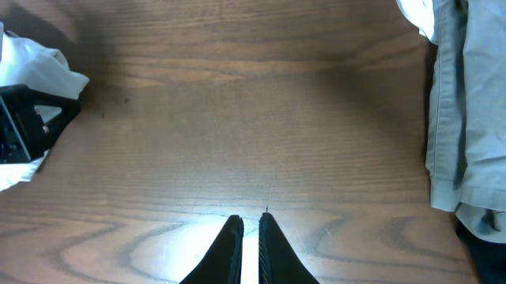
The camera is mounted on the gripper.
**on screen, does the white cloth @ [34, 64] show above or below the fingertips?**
above

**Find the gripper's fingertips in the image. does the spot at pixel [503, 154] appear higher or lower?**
higher

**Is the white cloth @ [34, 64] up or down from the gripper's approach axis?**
up

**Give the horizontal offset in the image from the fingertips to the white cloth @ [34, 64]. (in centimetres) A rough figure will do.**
22 centimetres to the left

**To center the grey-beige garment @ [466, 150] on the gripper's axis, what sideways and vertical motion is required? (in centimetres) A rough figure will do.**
22 centimetres to the right, 4 centimetres down

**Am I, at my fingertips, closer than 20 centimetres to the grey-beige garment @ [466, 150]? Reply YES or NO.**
NO

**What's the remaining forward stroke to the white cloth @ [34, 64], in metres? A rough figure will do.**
0.20 metres

